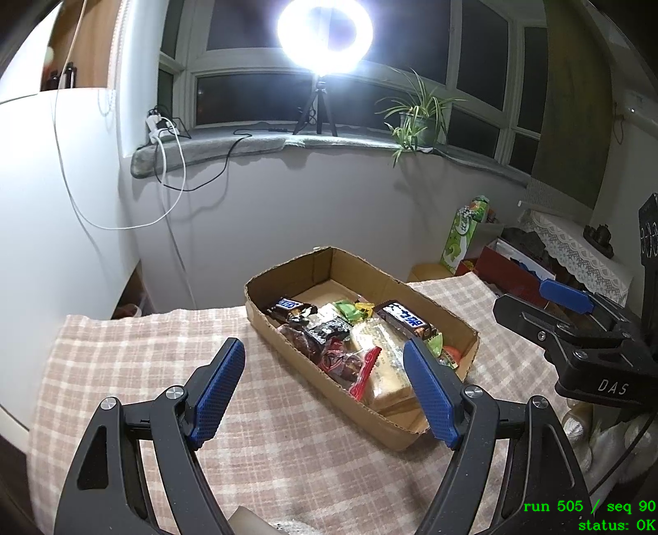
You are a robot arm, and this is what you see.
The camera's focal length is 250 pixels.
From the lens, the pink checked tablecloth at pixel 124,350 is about 25.0 cm away.
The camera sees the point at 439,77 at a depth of 115.9 cm.
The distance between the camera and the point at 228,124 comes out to 111.8 cm.
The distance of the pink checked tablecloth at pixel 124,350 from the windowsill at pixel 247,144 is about 52.8 cm.
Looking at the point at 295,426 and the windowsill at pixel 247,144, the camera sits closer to the point at 295,426.
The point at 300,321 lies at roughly 28.8 cm from the camera.
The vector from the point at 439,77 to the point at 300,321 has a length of 178.6 cm.
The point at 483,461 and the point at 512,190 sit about 122.6 cm from each other.
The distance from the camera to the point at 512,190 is 86.0 cm.
